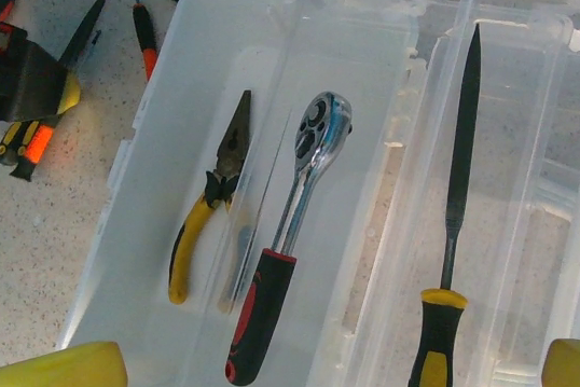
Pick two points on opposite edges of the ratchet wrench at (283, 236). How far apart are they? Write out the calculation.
Physical size ~ 14.8 cm
Edges: (228, 381), (337, 95)
Size in pixels = sqrt((337 - 228)**2 + (381 - 95)**2) = 306 px
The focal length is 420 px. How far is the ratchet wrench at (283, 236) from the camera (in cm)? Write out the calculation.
Distance from the camera = focal length * physical size / size in pixels = 420 * 14.8 / 306 = 20.3 cm
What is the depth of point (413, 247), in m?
0.279
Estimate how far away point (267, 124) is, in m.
0.316
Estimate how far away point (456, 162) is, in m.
0.169
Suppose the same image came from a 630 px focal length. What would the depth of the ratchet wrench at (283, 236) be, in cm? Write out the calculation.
Distance from the camera = focal length * physical size / size in pixels = 630 * 14.8 / 306 = 30.5 cm
